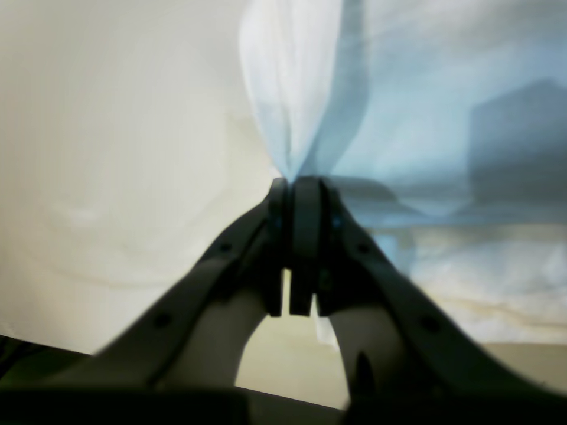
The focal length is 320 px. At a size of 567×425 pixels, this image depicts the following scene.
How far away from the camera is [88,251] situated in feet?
0.833

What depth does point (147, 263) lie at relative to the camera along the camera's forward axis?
231 mm

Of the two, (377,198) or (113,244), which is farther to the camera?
(113,244)

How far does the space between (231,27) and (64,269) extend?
253 mm

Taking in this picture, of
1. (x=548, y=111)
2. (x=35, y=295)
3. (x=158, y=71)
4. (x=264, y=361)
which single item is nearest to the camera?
(x=548, y=111)

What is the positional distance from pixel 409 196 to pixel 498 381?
0.100 metres

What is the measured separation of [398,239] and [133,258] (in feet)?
0.605

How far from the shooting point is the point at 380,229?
0.149m

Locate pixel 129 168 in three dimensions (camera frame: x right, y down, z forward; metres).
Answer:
(-0.090, -0.026, 0.195)

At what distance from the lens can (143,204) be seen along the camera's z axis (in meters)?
0.204

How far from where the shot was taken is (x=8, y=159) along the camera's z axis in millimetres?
243

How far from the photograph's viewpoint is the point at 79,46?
0.170 meters

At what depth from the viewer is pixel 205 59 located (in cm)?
14.2

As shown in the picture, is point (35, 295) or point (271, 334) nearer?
point (271, 334)

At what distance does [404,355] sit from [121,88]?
17.8cm

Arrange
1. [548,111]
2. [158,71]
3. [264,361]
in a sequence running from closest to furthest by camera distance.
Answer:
1. [548,111]
2. [158,71]
3. [264,361]

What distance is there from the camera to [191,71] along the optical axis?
0.487 ft

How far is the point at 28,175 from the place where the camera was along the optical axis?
241 mm

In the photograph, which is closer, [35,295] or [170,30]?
[170,30]

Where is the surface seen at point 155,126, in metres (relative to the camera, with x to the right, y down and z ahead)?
(-0.066, -0.045, 0.171)

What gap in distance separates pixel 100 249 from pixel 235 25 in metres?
0.194

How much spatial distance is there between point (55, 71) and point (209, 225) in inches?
4.74

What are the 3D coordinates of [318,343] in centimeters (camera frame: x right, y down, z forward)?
(2.2, 7.9, 19.2)
